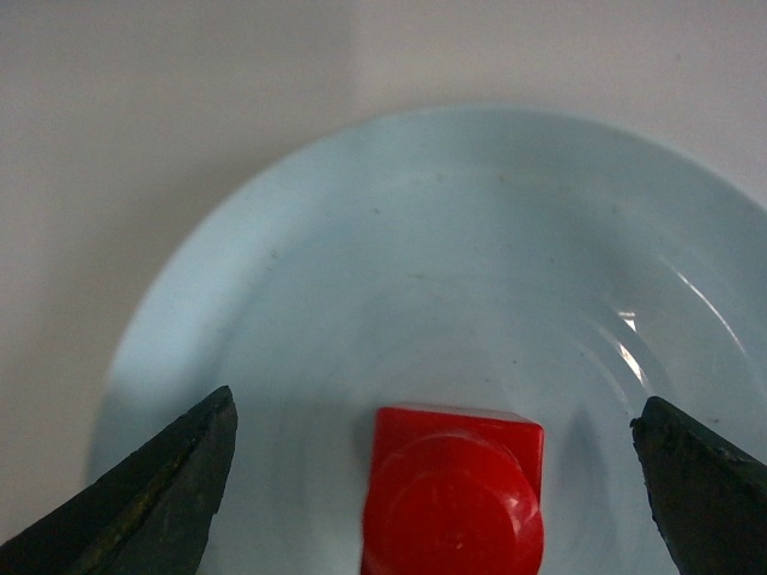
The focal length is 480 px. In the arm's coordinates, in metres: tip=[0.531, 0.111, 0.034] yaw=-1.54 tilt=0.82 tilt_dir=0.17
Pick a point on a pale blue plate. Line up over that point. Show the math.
Pale blue plate: at (420, 238)
Spot straight below the gripper: (439, 411)
Gap right in the picture ~ -0.005 m
Gap up in the picture ~ 0.047 m
Picture right, in the arm's axes = (cos(yaw), sin(yaw)) = (cos(-1.54), sin(-1.54)) = (0.031, -1.000)
Picture up, in the arm's axes = (-sin(yaw), cos(yaw)) = (1.000, 0.031)
Move = gap right * picture right + gap up * picture up = -0.005 * (0.031, -1.000) + 0.047 * (1.000, 0.031) = (0.047, 0.006) m
Target = tip + move = (0.531, 0.111) + (0.047, 0.006) = (0.578, 0.117) m
Length of the move = sqrt(0.047**2 + 0.006**2) = 0.047 m
Already lined up (within 0.02 m)? 0.047 >= 0.02, so no
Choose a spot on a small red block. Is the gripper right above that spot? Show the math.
Small red block: at (453, 491)
Spot straight below the gripper: (439, 411)
Gap right in the picture ~ 0.005 m
Gap up in the picture ~ -0.014 m
Picture right, in the arm's axes = (cos(yaw), sin(yaw)) = (cos(-1.54), sin(-1.54)) = (0.031, -1.000)
Picture up, in the arm's axes = (-sin(yaw), cos(yaw)) = (1.000, 0.031)
Move = gap right * picture right + gap up * picture up = 0.005 * (0.031, -1.000) + (-0.014) * (1.000, 0.031) = (-0.014, -0.005) m
Target = tip + move = (0.531, 0.111) + (-0.014, -0.005) = (0.517, 0.106) m
Length of the move = sqrt((-0.014)**2 + (-0.005)**2) = 0.015 m
Lined up (within 0.02 m)? 0.015 < 0.02, so yes
